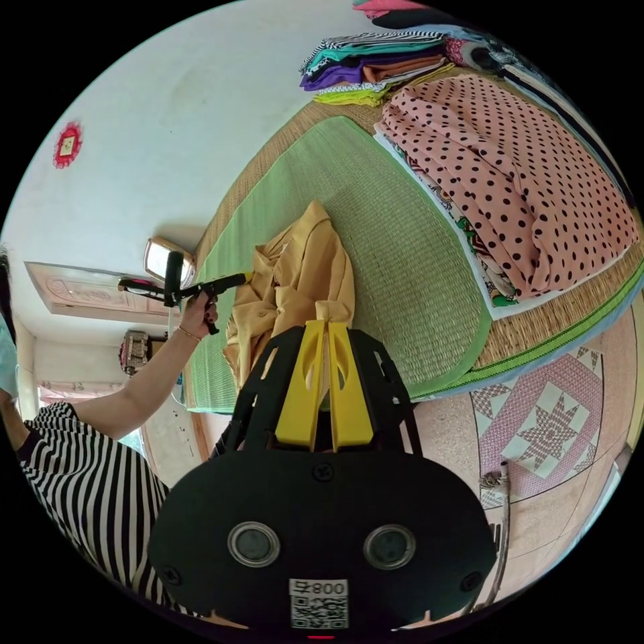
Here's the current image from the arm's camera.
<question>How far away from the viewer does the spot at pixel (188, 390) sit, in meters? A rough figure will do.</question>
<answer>0.81 m.</answer>
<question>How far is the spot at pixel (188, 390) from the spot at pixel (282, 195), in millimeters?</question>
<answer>996 mm.</answer>
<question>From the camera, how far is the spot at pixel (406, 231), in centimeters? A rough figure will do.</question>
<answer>20 cm.</answer>
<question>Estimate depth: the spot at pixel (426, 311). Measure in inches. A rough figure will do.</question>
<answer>7 in.</answer>
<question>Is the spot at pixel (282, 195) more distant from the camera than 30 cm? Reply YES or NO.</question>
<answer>YES.</answer>
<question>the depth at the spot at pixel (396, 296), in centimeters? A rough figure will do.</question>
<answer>21 cm.</answer>
